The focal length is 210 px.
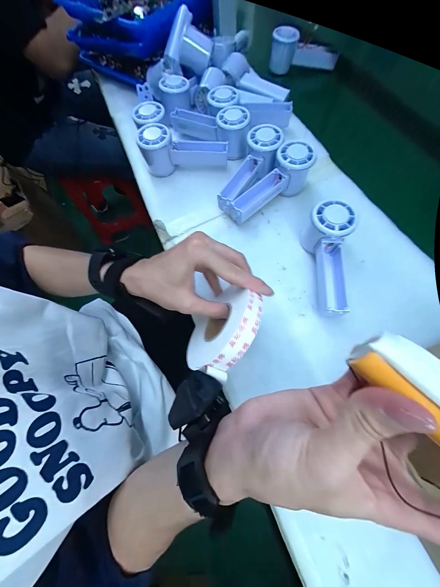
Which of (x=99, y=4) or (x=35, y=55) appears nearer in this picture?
(x=99, y=4)

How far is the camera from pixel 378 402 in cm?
9.0

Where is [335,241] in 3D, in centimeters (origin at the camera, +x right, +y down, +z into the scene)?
(15.0, -6.8, 27.1)

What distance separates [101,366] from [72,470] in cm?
17.0

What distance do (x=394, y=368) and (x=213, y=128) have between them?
0.437 m

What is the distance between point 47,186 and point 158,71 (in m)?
1.284

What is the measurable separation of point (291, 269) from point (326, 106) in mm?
705

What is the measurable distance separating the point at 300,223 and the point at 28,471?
0.419 m

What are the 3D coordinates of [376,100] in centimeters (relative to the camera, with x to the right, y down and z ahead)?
(46.9, -57.8, 62.2)

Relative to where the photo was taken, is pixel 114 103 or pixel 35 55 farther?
pixel 35 55

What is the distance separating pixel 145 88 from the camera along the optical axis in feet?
1.442

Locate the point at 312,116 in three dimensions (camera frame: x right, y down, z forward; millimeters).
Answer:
(311, -595, 699)

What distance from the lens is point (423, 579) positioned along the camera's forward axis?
0.193m

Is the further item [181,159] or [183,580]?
[183,580]

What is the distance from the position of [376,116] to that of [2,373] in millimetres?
1079

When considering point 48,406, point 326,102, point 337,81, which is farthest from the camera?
point 326,102

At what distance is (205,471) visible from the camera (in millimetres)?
145

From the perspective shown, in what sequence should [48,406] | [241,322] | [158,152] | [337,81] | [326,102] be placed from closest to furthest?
1. [241,322]
2. [48,406]
3. [158,152]
4. [337,81]
5. [326,102]

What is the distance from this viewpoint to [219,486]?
5.33 inches

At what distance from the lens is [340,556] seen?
0.660ft

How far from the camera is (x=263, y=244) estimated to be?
12.80 inches

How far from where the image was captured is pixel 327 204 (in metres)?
0.274

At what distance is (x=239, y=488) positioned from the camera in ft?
0.416
